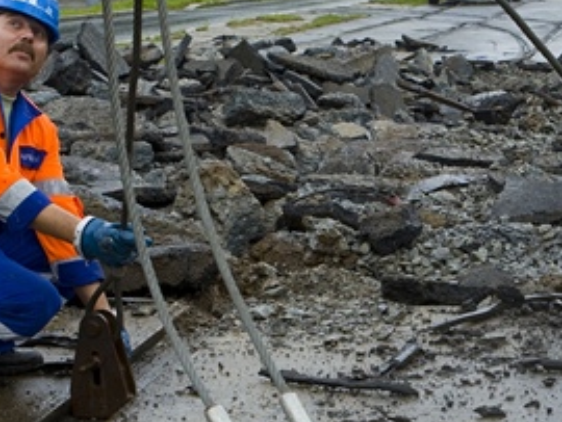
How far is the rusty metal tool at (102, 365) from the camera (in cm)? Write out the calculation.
Opposite edges: (107, 310), (101, 420)
Actual size across the line of sight ≈ 35.9 cm
Apparent size = √((107 − 101)² + (420 − 310)²) = 110 px
Focal length ≈ 1490 px
Distance from the camera = focal length × actual size ÷ apparent size = 1490 × 35.9 ÷ 110 = 486.3 cm
